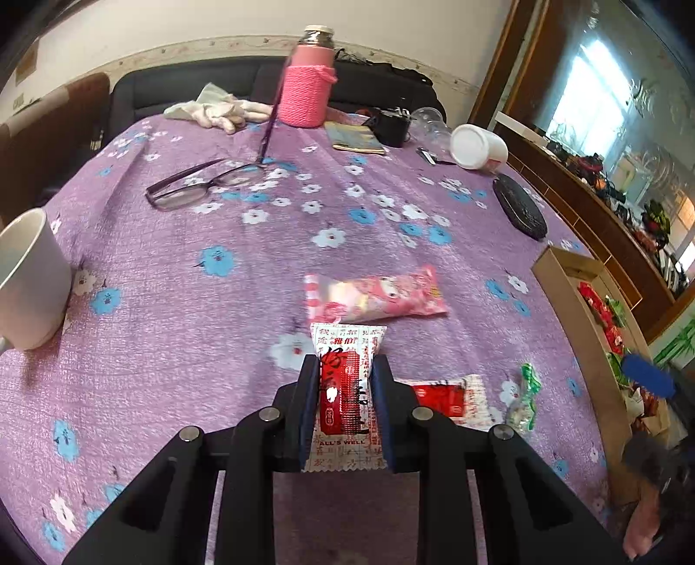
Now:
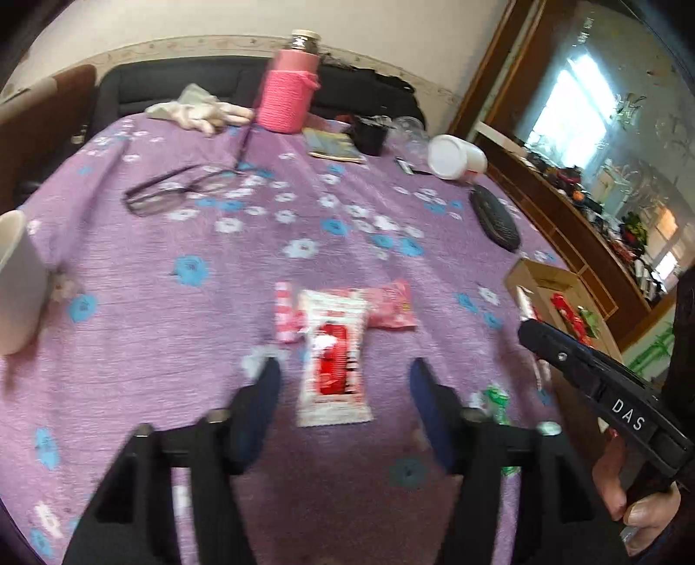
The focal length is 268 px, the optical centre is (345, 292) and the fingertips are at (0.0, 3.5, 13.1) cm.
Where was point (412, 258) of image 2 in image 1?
[440, 247]
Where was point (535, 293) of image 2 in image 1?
[563, 281]
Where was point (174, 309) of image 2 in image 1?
[200, 300]
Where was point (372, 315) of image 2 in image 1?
[402, 302]
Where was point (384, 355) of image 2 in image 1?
[415, 343]
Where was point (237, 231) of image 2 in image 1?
[263, 222]
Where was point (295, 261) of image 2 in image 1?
[323, 250]
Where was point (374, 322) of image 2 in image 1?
[405, 310]
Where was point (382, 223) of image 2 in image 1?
[409, 212]
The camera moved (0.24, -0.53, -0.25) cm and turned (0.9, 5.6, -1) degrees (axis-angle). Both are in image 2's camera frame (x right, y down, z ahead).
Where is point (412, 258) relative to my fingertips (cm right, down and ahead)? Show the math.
Same point in image 1: (440, 247)
Lens distortion: small
With the camera's turn undone = (440, 247) rotated by (-0.9, -5.6, 1) degrees = (412, 254)
Disparity in y = 254 − 258 = -4 px, too small to triangulate
Depth by eye ≈ 23.9 cm
Right of the camera = (x − centre x) × depth ÷ focal length = (412 − 345) × 23.9 ÷ 268 = 6.0 cm
Down from the camera = (y − centre y) × depth ÷ focal length = (258 − 292) × 23.9 ÷ 268 = -3.0 cm
Offset = (right, down, depth) − fingertips = (6.0, -3.0, 23.9) − (0.0, 3.5, 13.1) = (6.0, -6.5, 10.8) cm
Between the fingers? no
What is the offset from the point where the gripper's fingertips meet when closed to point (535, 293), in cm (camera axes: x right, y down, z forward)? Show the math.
Same point in image 1: (563, 281)
Lens distortion: too large to triangulate
Depth by eye ≈ 23.2 cm
Right of the camera ≈ 20.2 cm
Down from the camera ≈ 0.1 cm
Offset = (right, down, depth) − fingertips = (20.2, 0.1, 23.2) − (0.0, 3.5, 13.1) = (20.2, -3.4, 10.1) cm
Between the fingers? no
